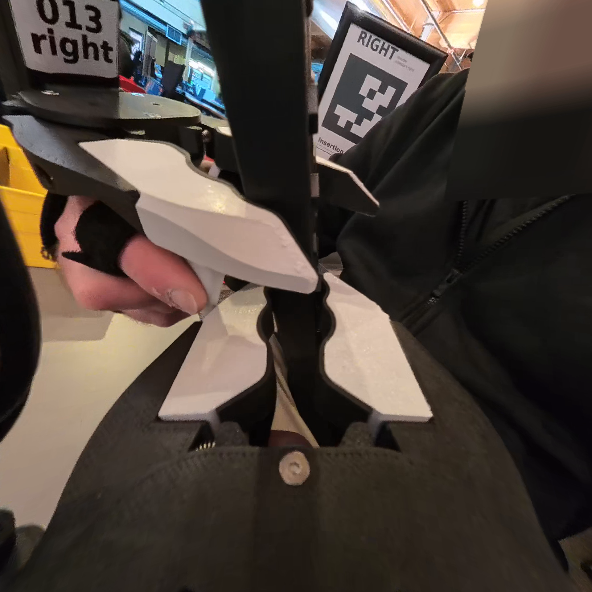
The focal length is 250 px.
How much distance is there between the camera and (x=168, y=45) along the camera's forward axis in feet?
16.150

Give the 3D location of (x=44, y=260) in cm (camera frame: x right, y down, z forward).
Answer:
(-31.4, -4.4, 30.9)

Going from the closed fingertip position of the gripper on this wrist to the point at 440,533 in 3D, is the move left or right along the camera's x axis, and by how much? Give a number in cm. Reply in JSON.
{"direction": "right", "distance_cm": 2.4}

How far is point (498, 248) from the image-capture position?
225 millimetres

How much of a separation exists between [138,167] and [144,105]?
70 mm

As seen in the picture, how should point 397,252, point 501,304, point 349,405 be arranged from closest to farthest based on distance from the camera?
point 349,405, point 501,304, point 397,252

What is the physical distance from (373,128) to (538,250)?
264 mm

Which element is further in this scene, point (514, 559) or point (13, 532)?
point (13, 532)

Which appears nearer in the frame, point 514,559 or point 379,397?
point 514,559

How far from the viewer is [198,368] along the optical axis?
0.074 m

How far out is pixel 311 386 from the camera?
0.277 m

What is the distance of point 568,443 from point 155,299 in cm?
29.7

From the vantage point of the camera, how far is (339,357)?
0.078 m

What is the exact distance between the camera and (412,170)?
0.285 metres

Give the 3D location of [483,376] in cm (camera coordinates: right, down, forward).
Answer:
(15.6, 6.7, 20.6)

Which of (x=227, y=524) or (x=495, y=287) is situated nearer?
(x=227, y=524)

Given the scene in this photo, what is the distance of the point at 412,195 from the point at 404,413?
10.97 inches

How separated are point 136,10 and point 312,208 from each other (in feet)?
22.799

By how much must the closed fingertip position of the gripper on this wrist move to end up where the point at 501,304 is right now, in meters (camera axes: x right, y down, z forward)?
(0.176, 0.017, 0.070)

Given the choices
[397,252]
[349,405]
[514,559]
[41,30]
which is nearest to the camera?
[514,559]

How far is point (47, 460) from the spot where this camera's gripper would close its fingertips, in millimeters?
227

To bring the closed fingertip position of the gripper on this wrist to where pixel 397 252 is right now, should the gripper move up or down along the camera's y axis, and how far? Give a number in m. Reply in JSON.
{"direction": "up", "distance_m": 0.038}

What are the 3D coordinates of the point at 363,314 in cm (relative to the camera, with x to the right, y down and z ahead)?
(2.6, 0.7, 9.6)

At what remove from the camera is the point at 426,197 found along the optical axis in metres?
0.267

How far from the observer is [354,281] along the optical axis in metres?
0.299

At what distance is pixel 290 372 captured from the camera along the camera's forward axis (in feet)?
1.068

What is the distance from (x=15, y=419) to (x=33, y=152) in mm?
76
